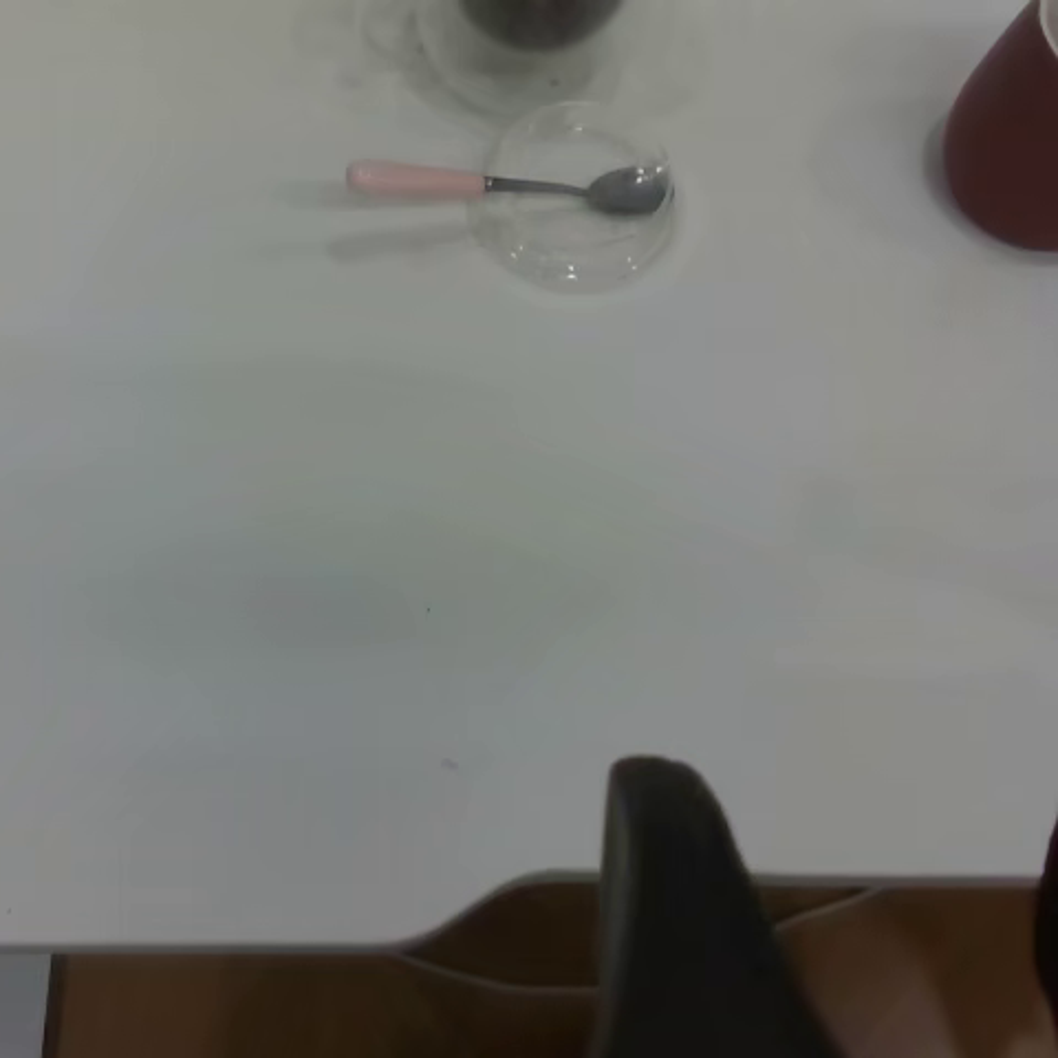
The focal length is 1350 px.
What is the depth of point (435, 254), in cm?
56.5
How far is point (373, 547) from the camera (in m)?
0.509
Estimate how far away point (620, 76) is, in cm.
60.8
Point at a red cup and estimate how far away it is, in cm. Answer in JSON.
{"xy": [1001, 131], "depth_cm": 54.3}
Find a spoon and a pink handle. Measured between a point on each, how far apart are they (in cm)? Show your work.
Spoon: at (624, 192), depth ≈ 57.9 cm
Pink handle: at (375, 177), depth ≈ 57.5 cm
Offset across the image ≈ 10.6 cm
Depth offset = 57.9 - 57.5 = 0.4 cm
Straight-line distance = √(offset across the image² + depth offset²) = √(10.6² + 0.4²) = 10.6 cm
